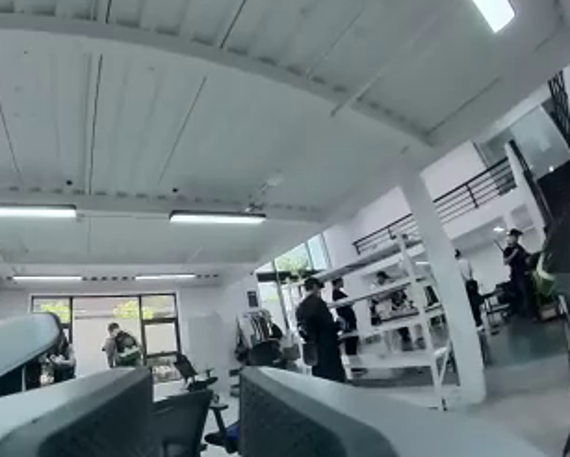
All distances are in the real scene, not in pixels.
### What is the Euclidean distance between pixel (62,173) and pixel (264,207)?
I get 252.0 centimetres.

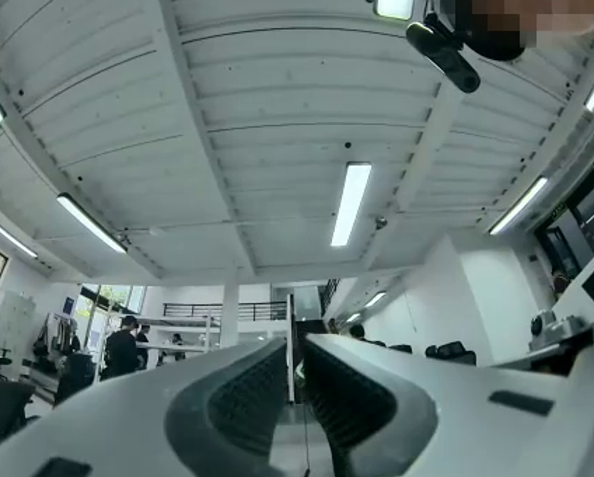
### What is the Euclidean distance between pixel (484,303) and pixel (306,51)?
I get 373.8 centimetres.

